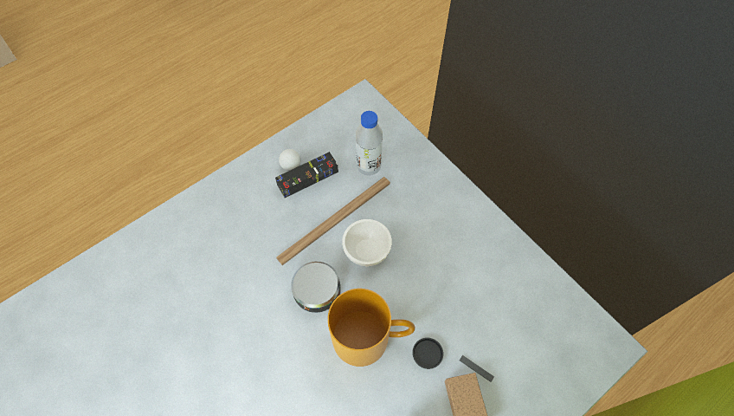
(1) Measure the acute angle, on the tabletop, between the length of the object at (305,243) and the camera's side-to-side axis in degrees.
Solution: 41°
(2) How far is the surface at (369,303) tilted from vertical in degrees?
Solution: 1°
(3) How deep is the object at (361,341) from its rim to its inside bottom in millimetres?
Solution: 107 mm
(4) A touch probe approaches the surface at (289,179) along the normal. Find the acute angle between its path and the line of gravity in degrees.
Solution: 0°
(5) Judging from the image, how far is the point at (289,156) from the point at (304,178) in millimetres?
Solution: 55 mm
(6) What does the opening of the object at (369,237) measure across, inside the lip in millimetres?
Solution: 79 mm
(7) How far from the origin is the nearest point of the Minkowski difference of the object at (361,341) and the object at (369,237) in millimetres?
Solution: 72 mm
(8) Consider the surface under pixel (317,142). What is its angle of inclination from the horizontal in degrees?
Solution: 0°
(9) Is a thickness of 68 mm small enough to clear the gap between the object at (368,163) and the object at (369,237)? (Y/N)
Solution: Y
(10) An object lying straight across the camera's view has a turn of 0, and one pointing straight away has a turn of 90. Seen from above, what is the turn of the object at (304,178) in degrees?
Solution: 30°
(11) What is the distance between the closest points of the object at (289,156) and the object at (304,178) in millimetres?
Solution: 6 mm
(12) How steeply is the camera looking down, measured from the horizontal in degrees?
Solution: 62°
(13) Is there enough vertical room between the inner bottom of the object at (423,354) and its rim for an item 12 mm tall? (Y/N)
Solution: N
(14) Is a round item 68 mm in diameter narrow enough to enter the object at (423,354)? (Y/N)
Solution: N
